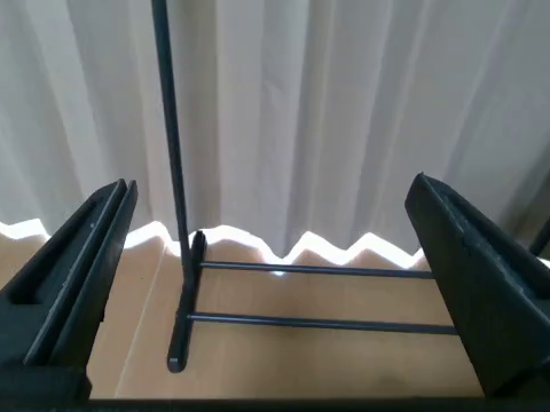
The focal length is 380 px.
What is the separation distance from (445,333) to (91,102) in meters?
0.97

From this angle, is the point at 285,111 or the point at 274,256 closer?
the point at 285,111

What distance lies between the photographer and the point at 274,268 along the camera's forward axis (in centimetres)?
104.6

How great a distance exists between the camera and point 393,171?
96.1 cm

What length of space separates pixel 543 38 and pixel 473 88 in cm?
14.1

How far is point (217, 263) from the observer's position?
104.6cm

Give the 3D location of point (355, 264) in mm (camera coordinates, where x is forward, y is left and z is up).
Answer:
(1082, -222, -164)

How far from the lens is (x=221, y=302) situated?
962 mm

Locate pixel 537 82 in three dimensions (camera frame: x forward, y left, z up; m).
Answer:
(0.800, -0.524, 0.247)

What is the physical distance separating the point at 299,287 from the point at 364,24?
2.085 feet

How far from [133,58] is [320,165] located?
0.49 meters

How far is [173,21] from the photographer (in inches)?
27.91

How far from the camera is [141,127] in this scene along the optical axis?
0.91 m

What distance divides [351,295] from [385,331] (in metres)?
0.12

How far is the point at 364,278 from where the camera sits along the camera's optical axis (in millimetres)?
1043

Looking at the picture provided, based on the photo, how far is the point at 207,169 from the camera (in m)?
0.98

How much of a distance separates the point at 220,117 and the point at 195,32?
0.679ft

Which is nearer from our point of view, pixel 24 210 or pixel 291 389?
pixel 291 389

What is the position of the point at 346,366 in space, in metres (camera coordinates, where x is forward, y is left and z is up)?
(0.848, -0.156, -0.355)

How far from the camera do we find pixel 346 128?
0.87 m

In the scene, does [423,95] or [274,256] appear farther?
[274,256]
